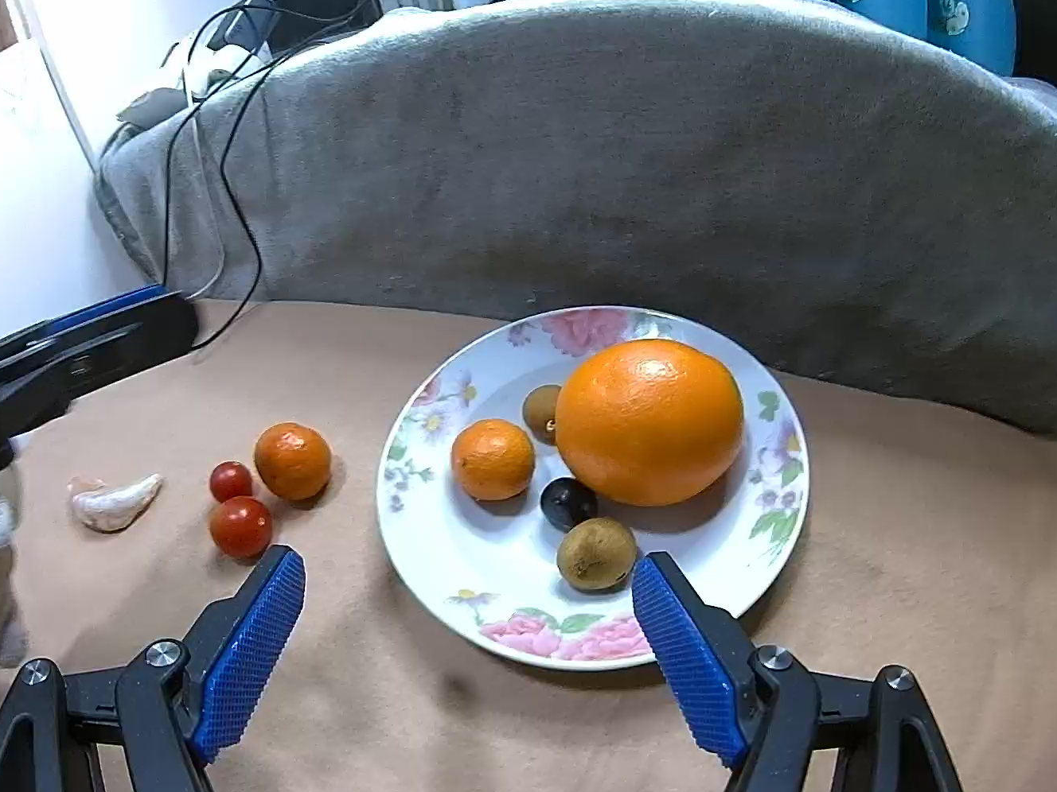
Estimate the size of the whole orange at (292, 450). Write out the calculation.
Physical span ≈ 3.9 cm
Endpoints: (292, 422), (292, 500)
Span in pixels = 500 − 422 = 78 px
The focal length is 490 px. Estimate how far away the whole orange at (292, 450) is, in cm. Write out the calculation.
Depth = focal length × physical span ÷ span in pixels = 490 × 3.9 ÷ 78 = 24.5 cm
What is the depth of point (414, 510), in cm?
20.2
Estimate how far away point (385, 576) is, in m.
0.209
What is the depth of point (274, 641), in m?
0.090
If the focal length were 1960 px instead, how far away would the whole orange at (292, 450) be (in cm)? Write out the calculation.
Depth = focal length × physical span ÷ span in pixels = 1960 × 3.9 ÷ 78 = 98.0 cm
